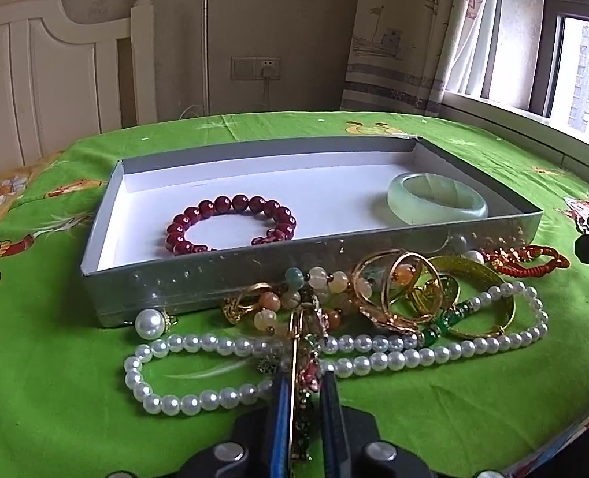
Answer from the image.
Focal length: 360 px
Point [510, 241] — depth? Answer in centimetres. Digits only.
21.6
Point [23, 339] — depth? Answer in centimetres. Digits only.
13.9
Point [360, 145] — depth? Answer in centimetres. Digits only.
33.9
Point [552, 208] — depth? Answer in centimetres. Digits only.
31.5
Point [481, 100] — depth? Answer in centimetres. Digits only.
75.4
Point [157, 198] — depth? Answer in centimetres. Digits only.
27.0
